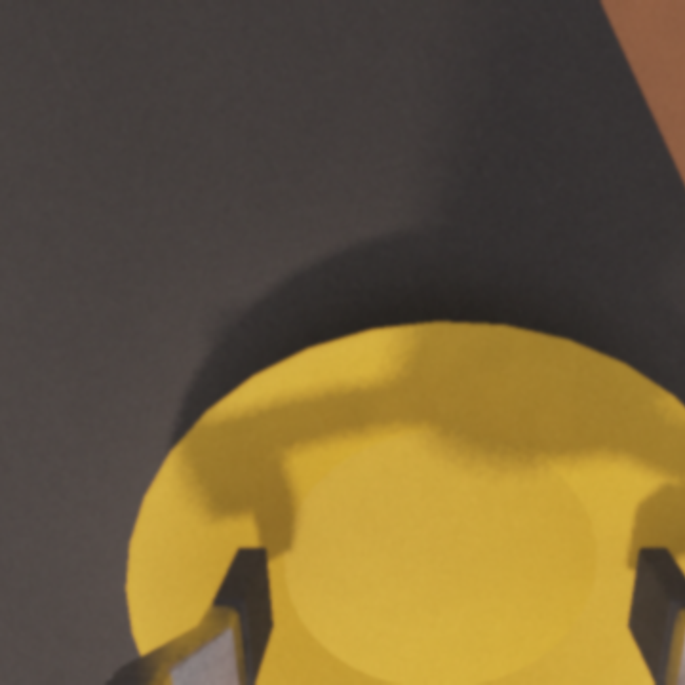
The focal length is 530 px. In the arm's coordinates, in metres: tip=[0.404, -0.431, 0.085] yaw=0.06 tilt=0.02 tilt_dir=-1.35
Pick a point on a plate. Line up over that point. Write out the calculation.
Plate: pixel (444, 510)
Where the gripper would land: (448, 547)
Gap right in the picture ~ -0.001 m
Gap up in the picture ~ 0.012 m
Picture right, in the arm's axes = (cos(yaw), sin(yaw)) = (cos(0.06), sin(0.06)) = (0.998, 0.060)
Picture up, in the arm's axes = (-sin(yaw), cos(yaw)) = (-0.060, 0.998)
Move = gap right * picture right + gap up * picture up = -0.001 * (0.998, 0.060) + 0.012 * (-0.060, 0.998) = (-0.002, 0.012) m
Target = tip + move = (0.404, -0.431) + (-0.002, 0.012) = (0.402, -0.419) m
Length of the move = sqrt((-0.002)**2 + 0.012**2) = 0.012 m
Lined up before moving (within 0.02 m)? 0.012 < 0.02, so yes
